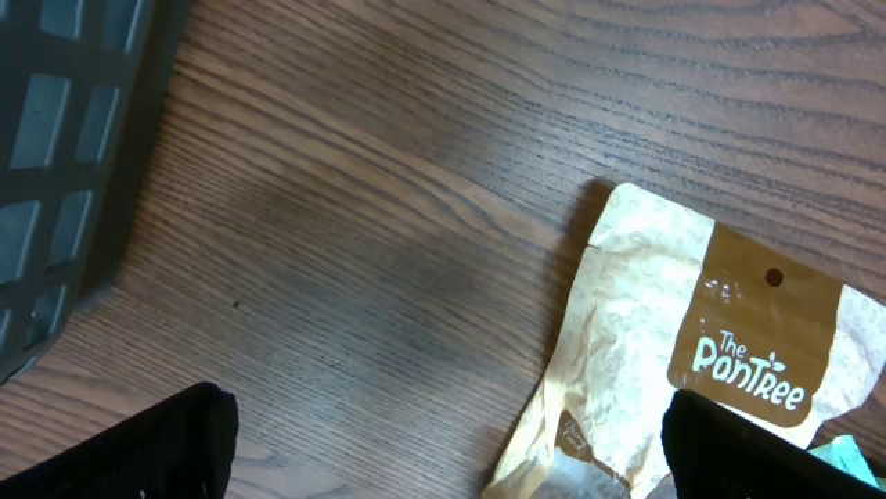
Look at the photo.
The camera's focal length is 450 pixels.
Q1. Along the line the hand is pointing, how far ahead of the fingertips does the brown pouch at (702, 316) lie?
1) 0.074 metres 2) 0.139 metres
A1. 1) 0.074 metres

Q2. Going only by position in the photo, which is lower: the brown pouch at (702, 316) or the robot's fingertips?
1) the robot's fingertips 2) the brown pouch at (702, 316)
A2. 1) the robot's fingertips

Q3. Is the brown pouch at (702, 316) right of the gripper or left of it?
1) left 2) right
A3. 2) right

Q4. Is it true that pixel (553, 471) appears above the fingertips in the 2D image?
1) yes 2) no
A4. 2) no

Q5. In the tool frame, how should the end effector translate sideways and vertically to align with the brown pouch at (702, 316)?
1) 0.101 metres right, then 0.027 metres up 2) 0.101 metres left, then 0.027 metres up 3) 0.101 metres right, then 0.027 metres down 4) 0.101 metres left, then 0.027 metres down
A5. 3) 0.101 metres right, then 0.027 metres down

